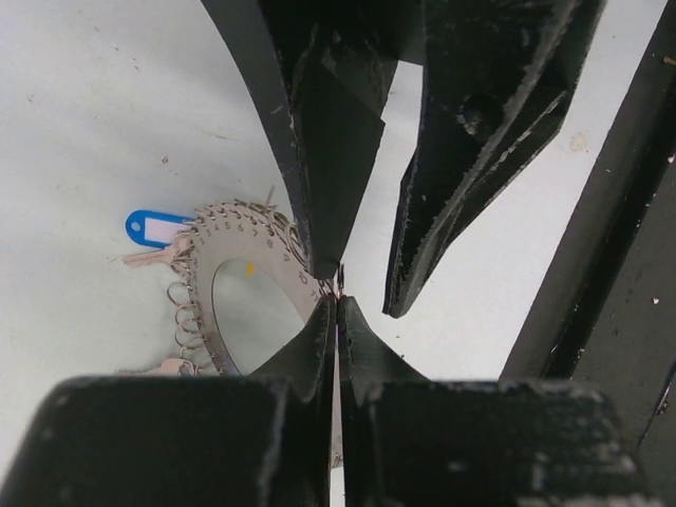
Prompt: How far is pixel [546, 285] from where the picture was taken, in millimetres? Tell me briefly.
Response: The z-distance from the camera to pixel [546, 285] is 266mm.

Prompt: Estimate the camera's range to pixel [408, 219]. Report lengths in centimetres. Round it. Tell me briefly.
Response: The estimated depth of pixel [408, 219] from the camera is 10cm.

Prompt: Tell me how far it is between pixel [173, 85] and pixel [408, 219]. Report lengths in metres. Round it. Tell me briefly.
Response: In the real scene, pixel [173, 85] and pixel [408, 219] are separated by 0.21m, point to point.

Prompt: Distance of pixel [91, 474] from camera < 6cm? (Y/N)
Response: Y.

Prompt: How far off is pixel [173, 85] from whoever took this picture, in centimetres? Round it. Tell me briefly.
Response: Relative to the camera, pixel [173, 85] sits at a depth of 25cm.

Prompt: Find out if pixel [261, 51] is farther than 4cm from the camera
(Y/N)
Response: Y.

